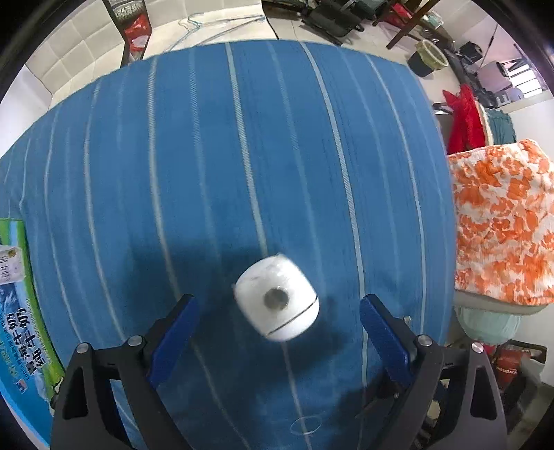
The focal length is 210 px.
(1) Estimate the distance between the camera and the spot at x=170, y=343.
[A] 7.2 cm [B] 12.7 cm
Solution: [A] 7.2 cm
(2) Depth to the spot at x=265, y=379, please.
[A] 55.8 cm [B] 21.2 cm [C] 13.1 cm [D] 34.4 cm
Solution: [C] 13.1 cm
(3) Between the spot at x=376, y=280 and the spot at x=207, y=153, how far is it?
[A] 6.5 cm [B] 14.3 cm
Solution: [B] 14.3 cm
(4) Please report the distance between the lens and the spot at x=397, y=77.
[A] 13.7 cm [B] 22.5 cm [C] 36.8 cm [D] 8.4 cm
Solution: [A] 13.7 cm
